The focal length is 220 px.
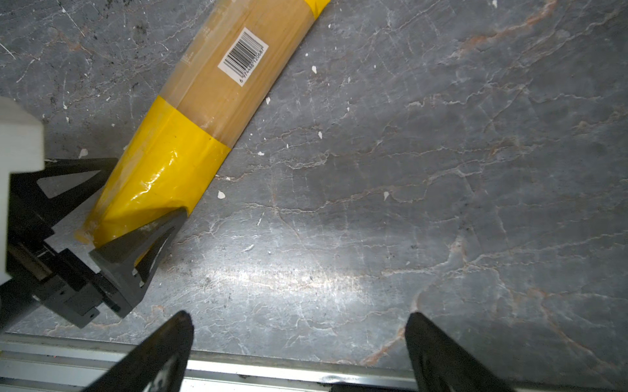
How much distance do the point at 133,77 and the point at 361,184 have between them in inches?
9.81

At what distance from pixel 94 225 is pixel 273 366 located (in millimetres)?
200

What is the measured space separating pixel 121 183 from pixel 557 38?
37.5cm

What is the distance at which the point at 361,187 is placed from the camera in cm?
20.2

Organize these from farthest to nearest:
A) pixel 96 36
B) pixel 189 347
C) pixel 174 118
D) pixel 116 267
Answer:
pixel 96 36
pixel 174 118
pixel 116 267
pixel 189 347

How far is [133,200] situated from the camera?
180mm

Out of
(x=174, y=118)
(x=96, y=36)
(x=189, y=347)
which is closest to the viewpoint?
(x=189, y=347)

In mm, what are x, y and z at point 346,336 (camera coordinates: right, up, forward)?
(41, -124, 208)

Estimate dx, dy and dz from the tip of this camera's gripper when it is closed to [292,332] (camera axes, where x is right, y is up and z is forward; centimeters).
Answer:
(-1.0, -7.3, 11.8)

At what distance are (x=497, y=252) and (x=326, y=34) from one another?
0.774 feet

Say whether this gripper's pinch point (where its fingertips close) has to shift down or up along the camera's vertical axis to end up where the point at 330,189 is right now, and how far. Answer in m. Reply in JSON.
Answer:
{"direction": "up", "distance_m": 0.056}

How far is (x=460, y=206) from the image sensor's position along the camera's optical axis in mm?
194

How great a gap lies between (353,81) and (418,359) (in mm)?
193

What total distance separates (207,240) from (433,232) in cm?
21.4

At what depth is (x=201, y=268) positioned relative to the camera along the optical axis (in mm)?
222

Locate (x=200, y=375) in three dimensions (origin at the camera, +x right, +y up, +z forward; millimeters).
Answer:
(-105, -172, 227)

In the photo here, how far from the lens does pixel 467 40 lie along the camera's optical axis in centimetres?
18.8

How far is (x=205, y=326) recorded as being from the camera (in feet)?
0.735

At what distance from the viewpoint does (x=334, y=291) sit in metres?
0.208

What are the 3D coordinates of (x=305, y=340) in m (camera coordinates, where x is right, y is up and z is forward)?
(0.002, -0.130, 0.213)

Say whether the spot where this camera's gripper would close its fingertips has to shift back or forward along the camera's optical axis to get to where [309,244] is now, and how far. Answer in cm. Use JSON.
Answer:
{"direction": "forward", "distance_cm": 11.4}

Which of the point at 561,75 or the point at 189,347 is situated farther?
the point at 561,75

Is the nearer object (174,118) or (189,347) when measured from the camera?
(189,347)

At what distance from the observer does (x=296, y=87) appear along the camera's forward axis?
205 mm

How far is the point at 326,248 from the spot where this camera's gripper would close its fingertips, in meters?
0.114

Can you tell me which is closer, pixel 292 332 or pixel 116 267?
pixel 116 267

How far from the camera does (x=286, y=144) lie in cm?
20.8
